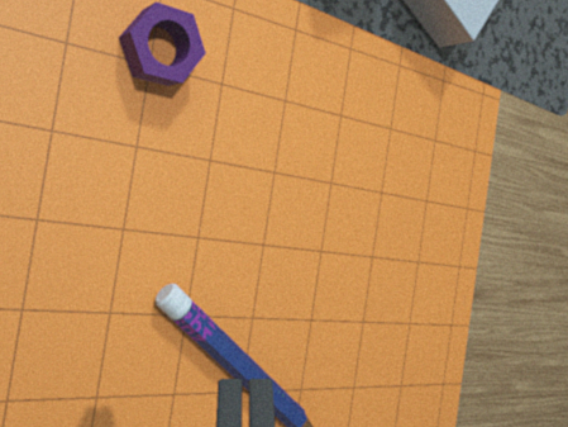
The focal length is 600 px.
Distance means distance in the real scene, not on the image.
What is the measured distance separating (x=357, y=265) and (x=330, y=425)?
75mm

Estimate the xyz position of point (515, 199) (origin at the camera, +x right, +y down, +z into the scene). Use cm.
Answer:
(53.3, -3.3, 140.4)

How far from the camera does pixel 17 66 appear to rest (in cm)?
19.4

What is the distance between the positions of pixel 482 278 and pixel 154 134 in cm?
125.2

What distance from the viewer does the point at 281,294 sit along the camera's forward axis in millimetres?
262

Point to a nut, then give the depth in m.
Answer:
(180, 36), 0.217 m

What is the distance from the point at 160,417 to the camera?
0.23 meters

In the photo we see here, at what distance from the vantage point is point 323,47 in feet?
0.86

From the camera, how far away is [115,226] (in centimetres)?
21.8

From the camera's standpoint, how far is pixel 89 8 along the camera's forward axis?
0.20 metres

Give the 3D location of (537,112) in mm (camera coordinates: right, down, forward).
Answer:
(595, -239, 1423)

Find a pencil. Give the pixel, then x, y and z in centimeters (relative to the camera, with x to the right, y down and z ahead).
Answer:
(230, 355), at (-2.1, 5.6, 23.9)

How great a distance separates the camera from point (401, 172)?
296 millimetres

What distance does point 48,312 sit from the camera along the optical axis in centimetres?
20.8
